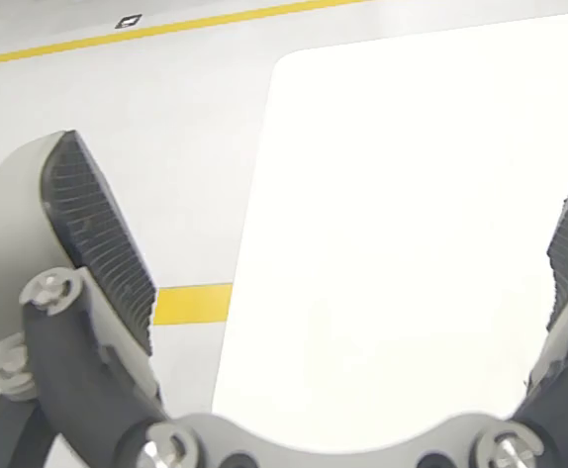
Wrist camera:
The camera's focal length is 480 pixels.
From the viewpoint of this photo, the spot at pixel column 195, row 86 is 1.90 meters away.
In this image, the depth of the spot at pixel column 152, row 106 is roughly 1.89 meters.
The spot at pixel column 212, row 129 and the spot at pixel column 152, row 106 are 0.34 meters apart.
